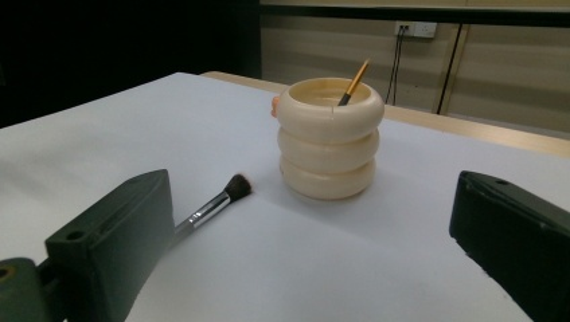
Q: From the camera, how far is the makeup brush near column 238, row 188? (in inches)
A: ~11.8 in
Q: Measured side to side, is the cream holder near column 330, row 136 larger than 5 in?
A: No
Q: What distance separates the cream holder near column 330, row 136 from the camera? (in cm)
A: ~24.9 cm
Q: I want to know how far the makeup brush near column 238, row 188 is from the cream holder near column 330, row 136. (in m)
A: ~0.111 m
